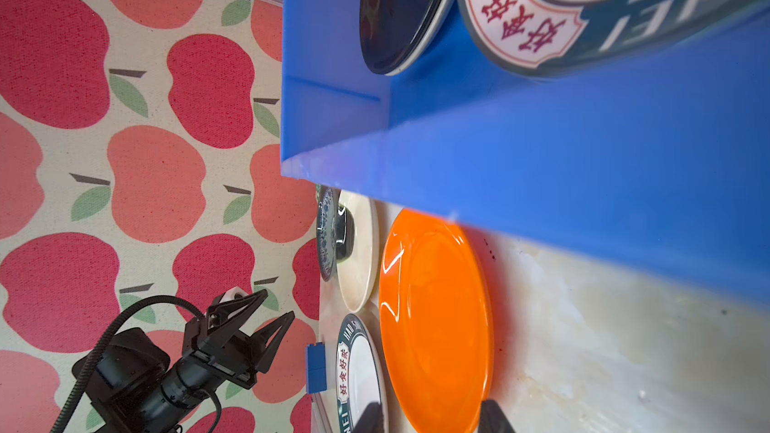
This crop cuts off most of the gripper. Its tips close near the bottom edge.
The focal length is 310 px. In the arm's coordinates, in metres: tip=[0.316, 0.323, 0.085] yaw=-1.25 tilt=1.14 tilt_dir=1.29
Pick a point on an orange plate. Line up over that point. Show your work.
Orange plate: at (435, 309)
Where the gripper would land: (573, 377)
Offset right in the image: about -0.103 m
Offset up in the image: about 0.016 m
Image right, in the arm's axes = (cos(yaw), sin(yaw)) = (cos(-1.25), sin(-1.25)) = (0.315, -0.949)
Image up, in the arm's axes = (-sin(yaw), cos(yaw)) = (0.949, 0.315)
Move = offset right * image right + offset up * image up = -0.103 * (0.315, -0.949) + 0.016 * (0.949, 0.315) = (-0.017, 0.103) m
Target = tip + move = (0.316, 0.323) + (-0.017, 0.103) = (0.299, 0.426) m
Length of the move = sqrt((-0.017)^2 + 0.103^2) = 0.104 m
Lined up before the move (within 0.02 m)? 0.104 >= 0.02, so no
